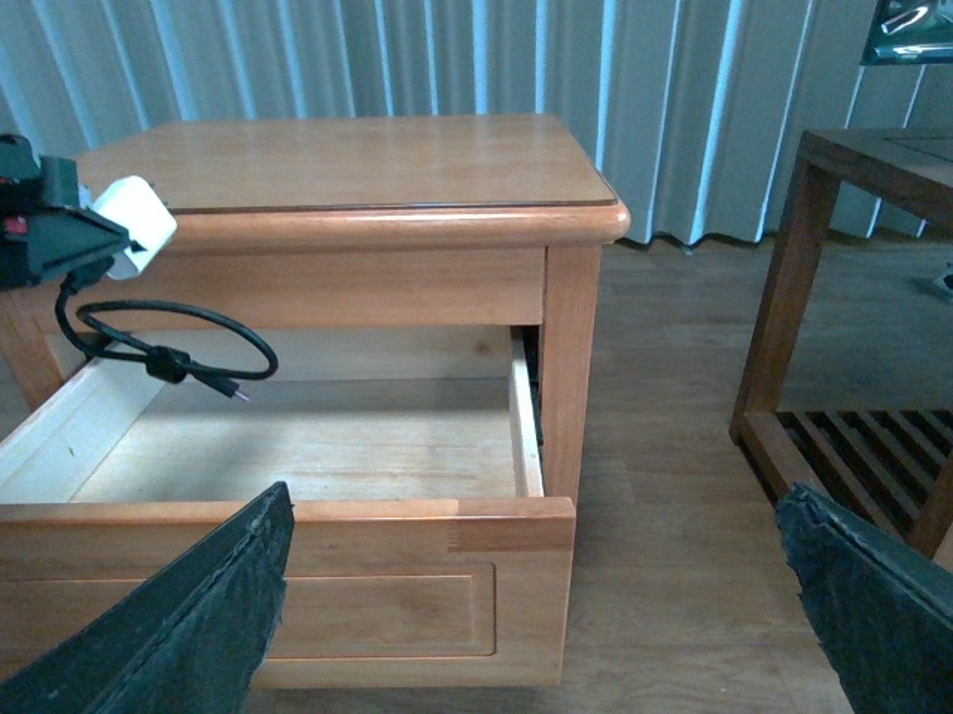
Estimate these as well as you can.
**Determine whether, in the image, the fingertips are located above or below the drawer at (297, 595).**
Above.

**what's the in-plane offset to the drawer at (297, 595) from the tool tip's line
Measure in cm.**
Left by 10.3 centimetres; down by 18.8 centimetres.

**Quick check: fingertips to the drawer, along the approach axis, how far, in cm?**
12.9 centimetres.

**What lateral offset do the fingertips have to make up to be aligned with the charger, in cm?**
Left by 19.0 centimetres.

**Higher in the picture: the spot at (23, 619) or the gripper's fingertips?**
The gripper's fingertips.

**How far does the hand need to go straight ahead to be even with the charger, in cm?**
22.8 centimetres.

